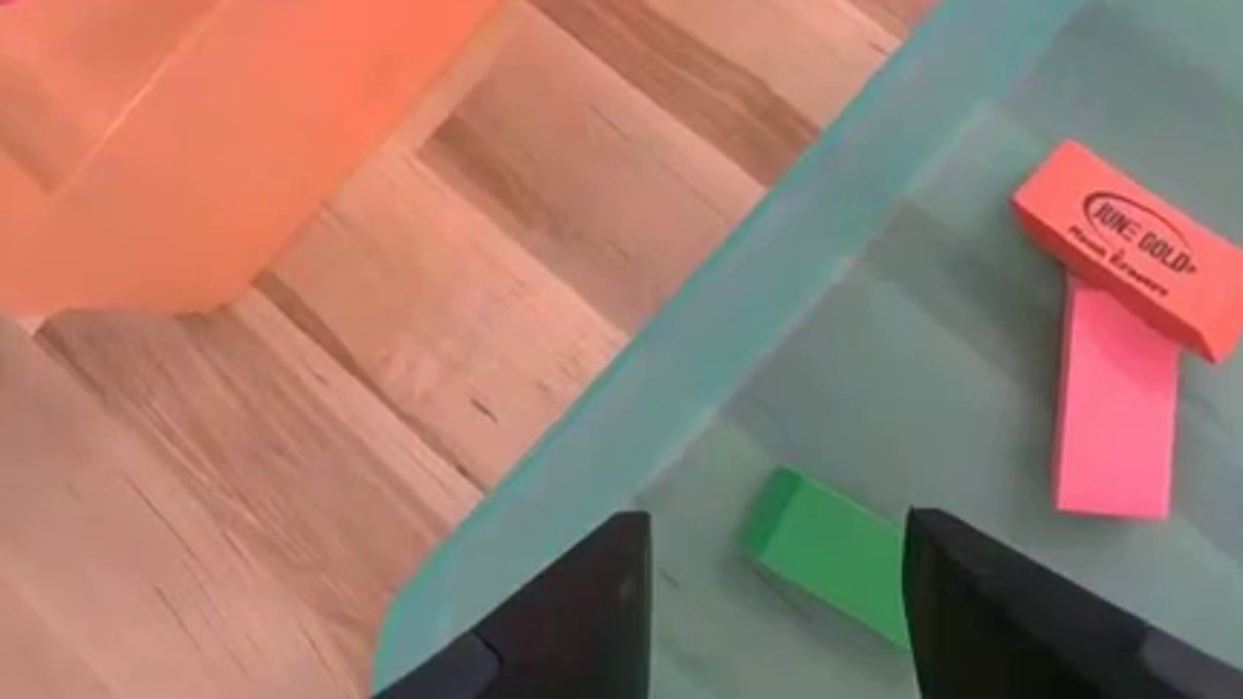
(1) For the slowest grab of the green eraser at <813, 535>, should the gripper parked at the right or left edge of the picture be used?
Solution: Left
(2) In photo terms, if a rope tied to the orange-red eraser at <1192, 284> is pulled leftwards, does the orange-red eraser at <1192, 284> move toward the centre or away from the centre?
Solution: Toward the centre
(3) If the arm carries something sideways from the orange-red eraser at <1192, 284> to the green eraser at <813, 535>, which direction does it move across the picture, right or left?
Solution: Left
